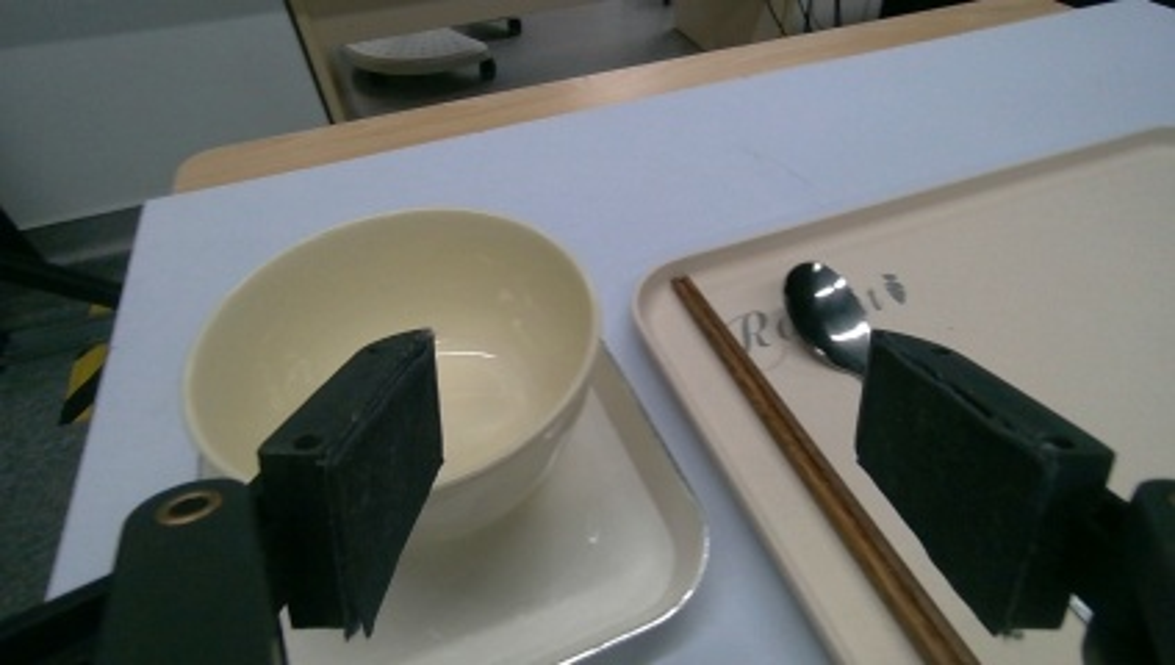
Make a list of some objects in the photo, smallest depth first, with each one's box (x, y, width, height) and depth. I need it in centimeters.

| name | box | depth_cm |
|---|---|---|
| brown wooden chopstick | [671, 277, 307, 385] | 17.9 |
| white tray | [285, 352, 422, 313] | 20.0 |
| cream bowl | [183, 211, 418, 327] | 23.2 |
| metal spoon | [781, 263, 89, 114] | 25.0 |
| beige tray | [635, 130, 540, 535] | 28.5 |

